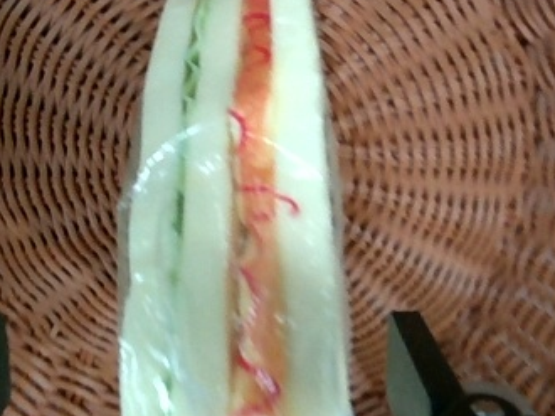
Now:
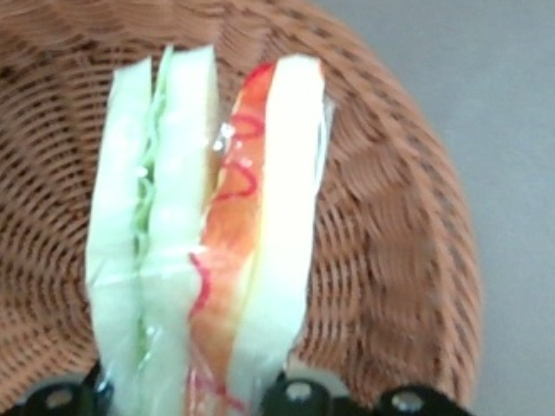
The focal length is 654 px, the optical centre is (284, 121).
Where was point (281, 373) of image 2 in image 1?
on the gripper
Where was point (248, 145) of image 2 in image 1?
moved
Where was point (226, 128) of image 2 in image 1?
moved
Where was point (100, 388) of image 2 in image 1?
on the gripper
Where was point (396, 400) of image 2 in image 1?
on the gripper
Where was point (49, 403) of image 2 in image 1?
on the gripper
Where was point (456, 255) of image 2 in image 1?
out of view
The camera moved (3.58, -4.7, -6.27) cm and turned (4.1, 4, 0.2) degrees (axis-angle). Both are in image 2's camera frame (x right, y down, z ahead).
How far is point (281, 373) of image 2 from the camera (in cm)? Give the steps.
Same point in image 1: it moves with the camera, so can't triangulate
Depth ≈ 12.1 cm
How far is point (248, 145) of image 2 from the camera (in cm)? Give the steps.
Same point in image 1: it moved, so can't triangulate
Depth ≈ 12.8 cm
